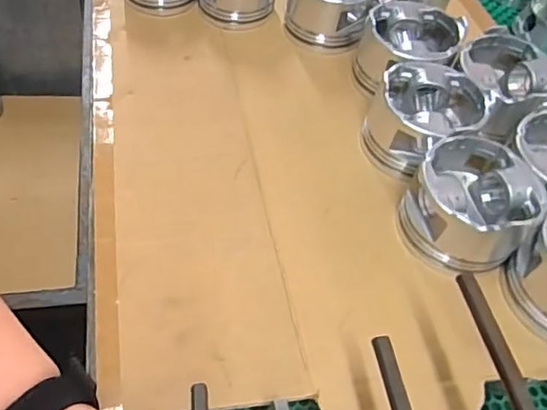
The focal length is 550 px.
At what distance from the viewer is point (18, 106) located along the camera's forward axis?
1282mm

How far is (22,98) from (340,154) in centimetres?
101.2

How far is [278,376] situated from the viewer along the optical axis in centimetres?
45.5

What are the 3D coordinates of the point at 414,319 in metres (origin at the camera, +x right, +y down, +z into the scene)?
(0.119, 0.097, 0.511)

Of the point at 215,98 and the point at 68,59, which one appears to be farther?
the point at 68,59

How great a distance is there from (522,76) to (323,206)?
10.99 inches

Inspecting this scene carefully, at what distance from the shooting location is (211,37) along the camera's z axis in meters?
0.698

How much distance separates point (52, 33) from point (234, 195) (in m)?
0.940

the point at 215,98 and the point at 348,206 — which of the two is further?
the point at 215,98

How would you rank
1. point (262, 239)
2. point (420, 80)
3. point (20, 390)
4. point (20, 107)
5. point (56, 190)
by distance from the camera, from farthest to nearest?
point (20, 107), point (56, 190), point (420, 80), point (262, 239), point (20, 390)

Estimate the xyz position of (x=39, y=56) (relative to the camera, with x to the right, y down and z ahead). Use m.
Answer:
(-0.589, -0.372, 1.289)

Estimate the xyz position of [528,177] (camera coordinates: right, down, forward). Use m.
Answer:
(0.222, -0.027, 0.523)

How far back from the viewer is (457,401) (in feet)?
1.547

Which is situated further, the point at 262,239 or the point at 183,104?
the point at 183,104

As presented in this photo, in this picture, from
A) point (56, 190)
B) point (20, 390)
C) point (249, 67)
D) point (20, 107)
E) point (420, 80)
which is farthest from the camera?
point (20, 107)

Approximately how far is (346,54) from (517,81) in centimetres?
19.4

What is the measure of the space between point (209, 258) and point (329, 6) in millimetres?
350

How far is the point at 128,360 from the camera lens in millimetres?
434

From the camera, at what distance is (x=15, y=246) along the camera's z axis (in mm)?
1076

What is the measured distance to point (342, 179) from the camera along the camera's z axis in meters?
0.596

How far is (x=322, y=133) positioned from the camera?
2.079 ft

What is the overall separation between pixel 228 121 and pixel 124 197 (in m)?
0.153

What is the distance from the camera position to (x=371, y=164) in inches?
24.14
